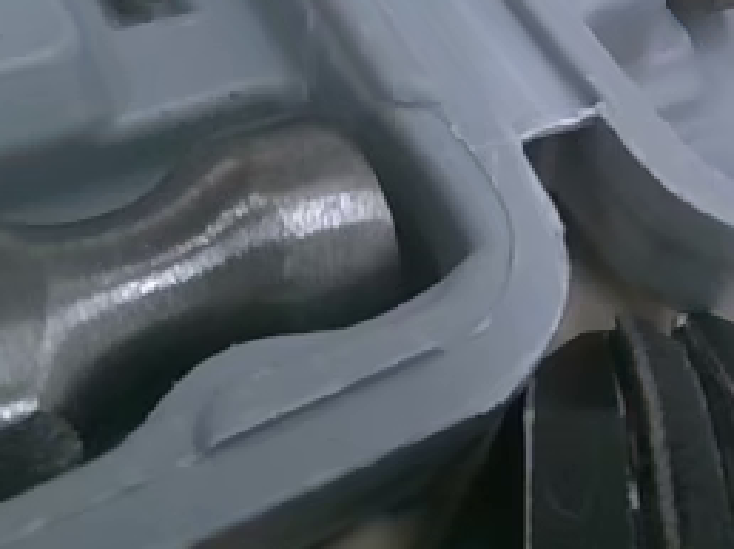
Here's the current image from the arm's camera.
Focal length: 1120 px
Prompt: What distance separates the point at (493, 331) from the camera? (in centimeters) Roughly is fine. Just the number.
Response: 7

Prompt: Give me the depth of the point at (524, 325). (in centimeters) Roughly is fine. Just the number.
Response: 7

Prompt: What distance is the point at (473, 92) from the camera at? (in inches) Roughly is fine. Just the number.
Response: 3

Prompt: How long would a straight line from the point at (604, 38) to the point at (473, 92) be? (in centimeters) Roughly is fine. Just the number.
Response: 2

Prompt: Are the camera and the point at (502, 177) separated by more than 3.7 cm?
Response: Yes

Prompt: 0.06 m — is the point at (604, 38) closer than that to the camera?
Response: No

